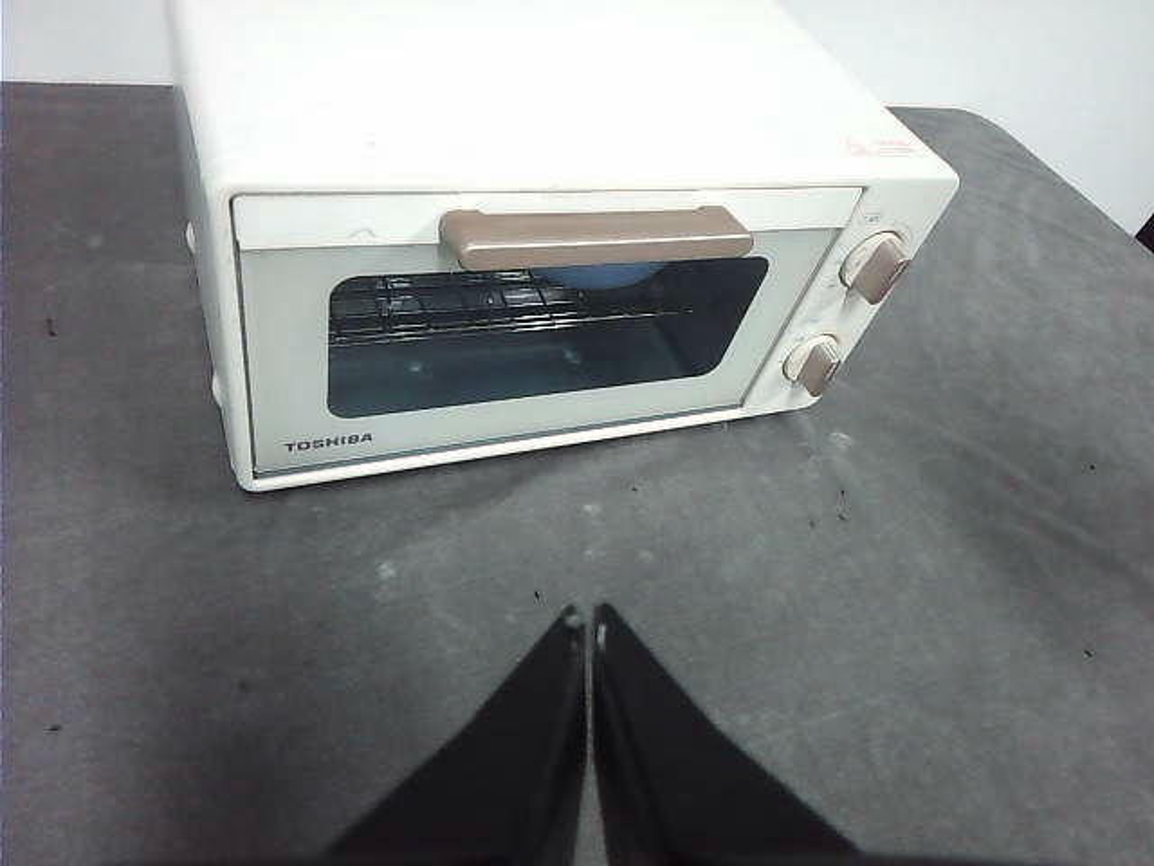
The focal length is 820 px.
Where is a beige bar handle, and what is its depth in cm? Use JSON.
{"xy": [487, 242], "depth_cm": 30.6}
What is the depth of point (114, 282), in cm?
50.0
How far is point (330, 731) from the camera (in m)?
0.362
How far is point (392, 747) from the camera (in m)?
0.364
